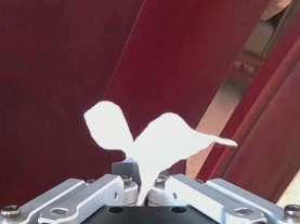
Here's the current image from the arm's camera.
[request] What depth would a depth sensor at the camera report for the spot at (x=194, y=27)? Give it in inches.
[reply] Approx. 27.6in.
[request] What distance is the spot at (x=265, y=178) from the camera at? Give it in inches.
[reply] Approx. 15.8in.
[request] The spot at (x=120, y=64) is how far from the camera? Give it in inches.
[reply] Approx. 29.5in.
[request] Checking: how far is the spot at (x=194, y=100) from my camera right now? Give it in inches.
[reply] Approx. 30.7in.
